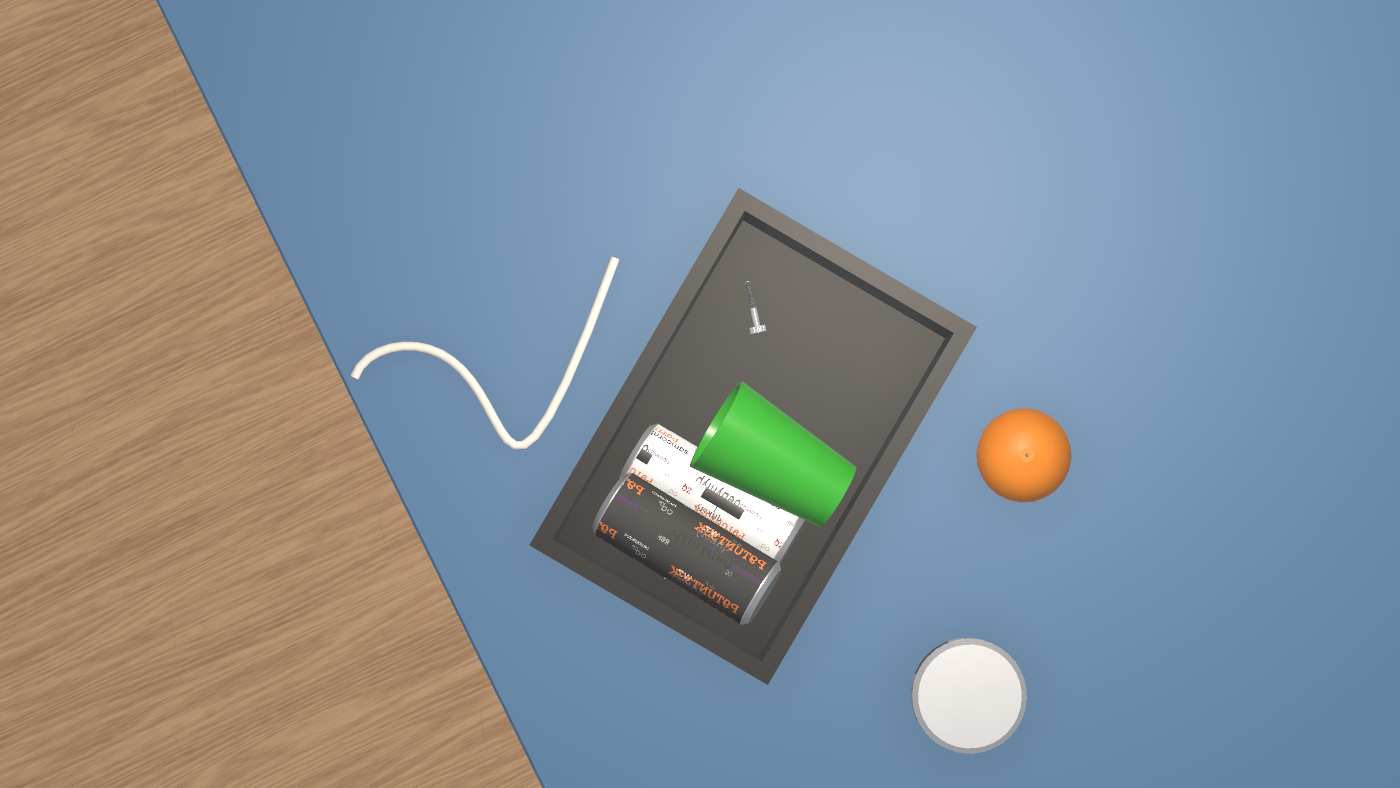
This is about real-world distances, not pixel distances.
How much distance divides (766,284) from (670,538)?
23.6 centimetres

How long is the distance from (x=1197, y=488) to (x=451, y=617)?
3.265 ft

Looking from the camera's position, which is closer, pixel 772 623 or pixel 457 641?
pixel 772 623

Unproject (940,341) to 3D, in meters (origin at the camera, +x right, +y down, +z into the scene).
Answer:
(0.180, -0.039, 3.317)

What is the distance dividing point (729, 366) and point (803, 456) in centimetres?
14.7

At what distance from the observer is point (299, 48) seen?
332.4cm

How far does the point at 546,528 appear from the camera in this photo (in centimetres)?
319.7

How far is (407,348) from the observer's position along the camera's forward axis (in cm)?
331.3

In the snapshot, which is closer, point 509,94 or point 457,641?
point 509,94

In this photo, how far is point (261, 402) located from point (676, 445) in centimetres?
94.5

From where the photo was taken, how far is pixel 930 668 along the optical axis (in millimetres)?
3280

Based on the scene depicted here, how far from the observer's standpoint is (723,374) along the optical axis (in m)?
3.316

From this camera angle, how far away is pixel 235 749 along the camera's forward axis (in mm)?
4094

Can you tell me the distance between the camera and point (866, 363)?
10.880 feet

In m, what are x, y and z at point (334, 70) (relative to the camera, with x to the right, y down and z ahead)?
(-0.275, -0.243, 3.324)

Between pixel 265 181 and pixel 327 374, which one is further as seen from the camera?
pixel 327 374

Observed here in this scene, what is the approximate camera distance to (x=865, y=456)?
331.5 cm
